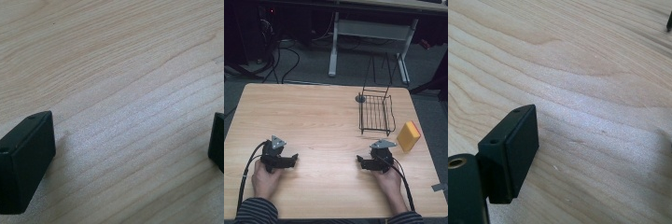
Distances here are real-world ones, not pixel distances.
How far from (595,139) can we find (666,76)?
0.199 ft

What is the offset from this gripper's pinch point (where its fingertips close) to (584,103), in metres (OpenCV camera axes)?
(-0.011, -0.012, 0.006)

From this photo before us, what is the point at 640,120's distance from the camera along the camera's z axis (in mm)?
106

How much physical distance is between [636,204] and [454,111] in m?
0.109

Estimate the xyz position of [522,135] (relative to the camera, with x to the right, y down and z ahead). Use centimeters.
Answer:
(-1.4, 0.9, 7.8)

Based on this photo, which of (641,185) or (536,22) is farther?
(536,22)

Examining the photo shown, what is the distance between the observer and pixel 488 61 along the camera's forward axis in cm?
13.9

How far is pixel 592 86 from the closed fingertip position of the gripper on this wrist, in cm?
2.5

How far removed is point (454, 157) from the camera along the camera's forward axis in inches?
2.70

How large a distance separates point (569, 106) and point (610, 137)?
29 mm

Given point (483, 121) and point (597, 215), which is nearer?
point (597, 215)

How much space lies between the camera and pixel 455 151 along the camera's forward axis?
0.112 meters

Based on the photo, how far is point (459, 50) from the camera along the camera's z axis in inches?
5.80

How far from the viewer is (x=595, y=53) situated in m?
0.132

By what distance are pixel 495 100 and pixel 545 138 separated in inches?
1.55

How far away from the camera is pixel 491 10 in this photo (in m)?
0.165

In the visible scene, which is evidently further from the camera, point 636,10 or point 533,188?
point 636,10

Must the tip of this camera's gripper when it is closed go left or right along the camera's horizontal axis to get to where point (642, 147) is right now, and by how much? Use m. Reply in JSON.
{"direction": "right", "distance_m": 0.017}

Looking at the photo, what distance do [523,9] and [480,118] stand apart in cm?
9.4

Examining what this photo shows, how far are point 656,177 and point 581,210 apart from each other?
38mm

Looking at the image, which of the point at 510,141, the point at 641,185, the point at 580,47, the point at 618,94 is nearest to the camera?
the point at 510,141

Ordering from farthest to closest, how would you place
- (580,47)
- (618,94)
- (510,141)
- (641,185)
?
(580,47) > (618,94) > (641,185) > (510,141)

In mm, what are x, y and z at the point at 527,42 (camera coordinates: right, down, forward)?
(-22, -48, 144)

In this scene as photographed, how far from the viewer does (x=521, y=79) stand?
0.425ft

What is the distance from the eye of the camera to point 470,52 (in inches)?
5.71

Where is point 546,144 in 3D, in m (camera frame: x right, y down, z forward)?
(-0.007, 0.017, 0.107)

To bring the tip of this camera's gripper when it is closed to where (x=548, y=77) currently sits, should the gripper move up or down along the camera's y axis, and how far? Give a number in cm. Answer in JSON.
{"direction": "up", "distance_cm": 2.7}
